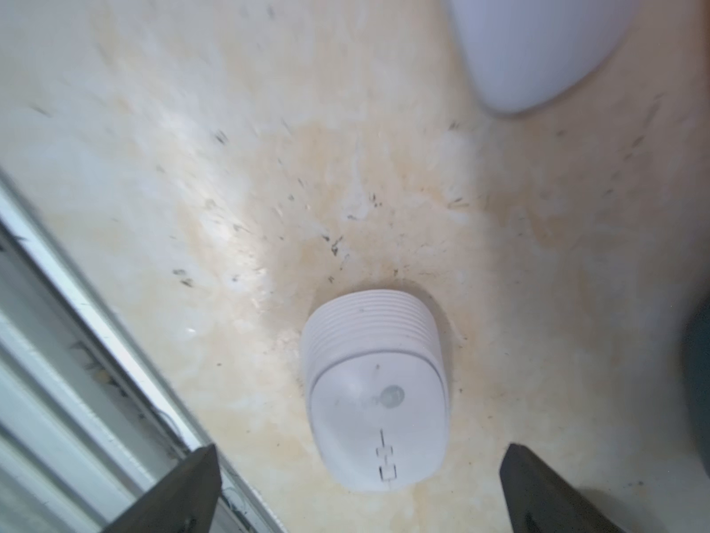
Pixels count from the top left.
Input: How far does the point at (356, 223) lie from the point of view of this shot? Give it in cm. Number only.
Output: 11.3
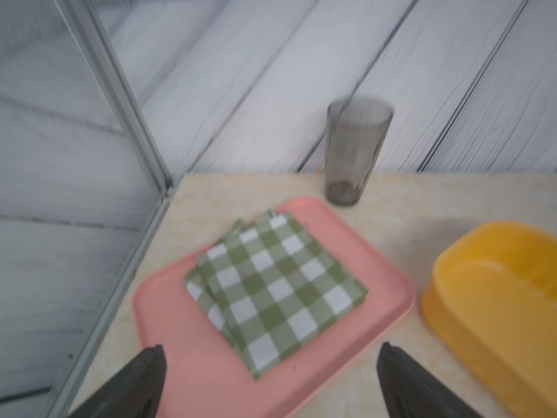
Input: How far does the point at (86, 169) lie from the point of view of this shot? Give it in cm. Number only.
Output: 31.2
